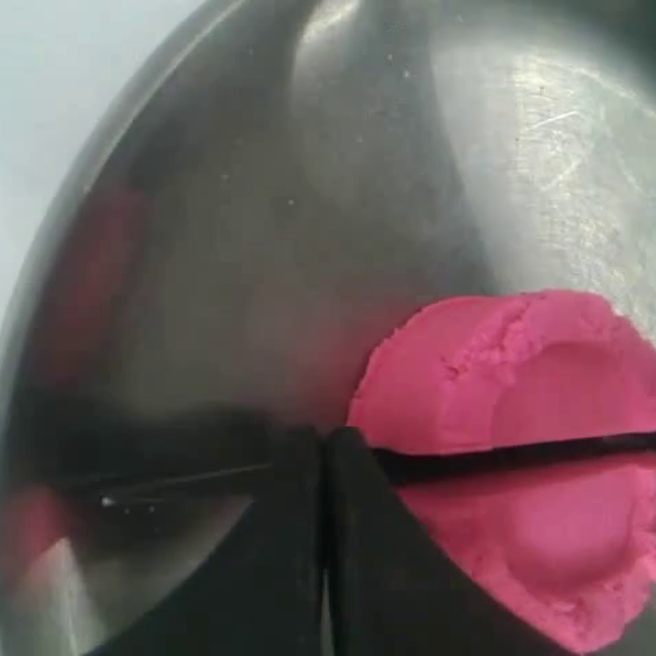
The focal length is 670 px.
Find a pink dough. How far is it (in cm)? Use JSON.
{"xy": [484, 372], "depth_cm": 12.4}
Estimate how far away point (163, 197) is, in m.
0.13
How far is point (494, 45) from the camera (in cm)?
17.1
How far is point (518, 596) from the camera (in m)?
0.12
